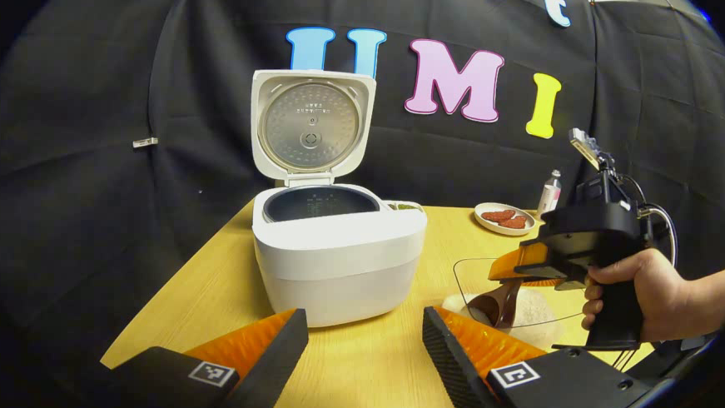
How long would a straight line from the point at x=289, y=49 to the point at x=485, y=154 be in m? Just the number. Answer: 0.80
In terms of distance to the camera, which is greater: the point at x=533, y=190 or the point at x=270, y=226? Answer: point at x=533, y=190
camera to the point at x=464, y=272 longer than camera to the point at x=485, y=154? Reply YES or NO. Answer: NO
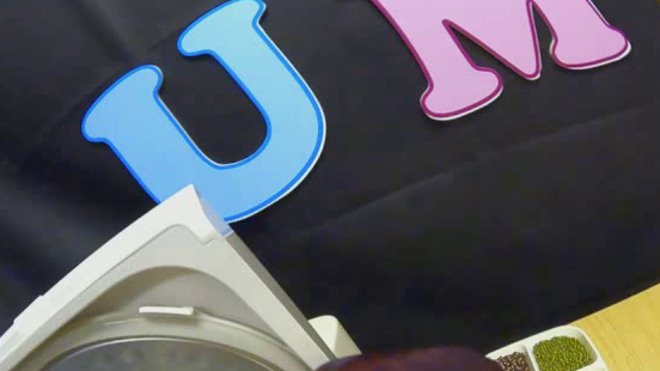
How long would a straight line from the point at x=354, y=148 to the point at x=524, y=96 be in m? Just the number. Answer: 0.25
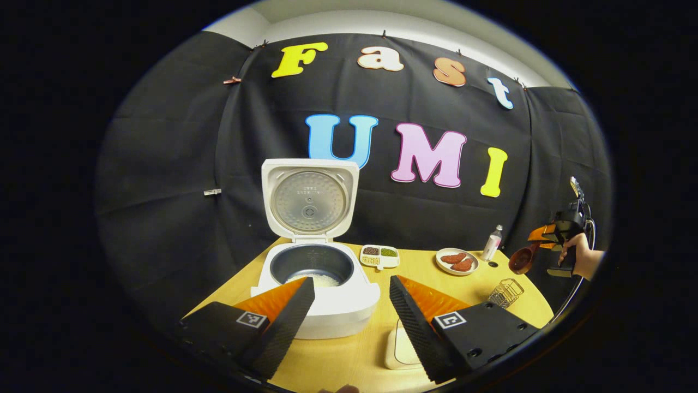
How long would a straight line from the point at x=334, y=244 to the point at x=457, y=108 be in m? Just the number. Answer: 0.89
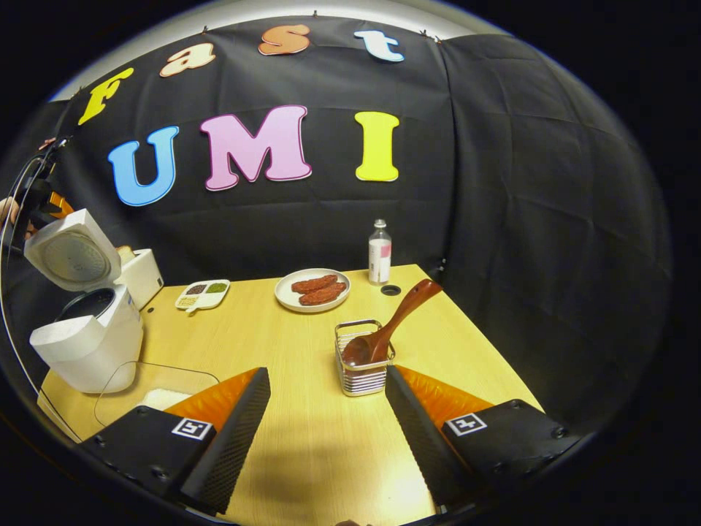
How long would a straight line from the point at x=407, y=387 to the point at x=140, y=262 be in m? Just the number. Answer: 0.79
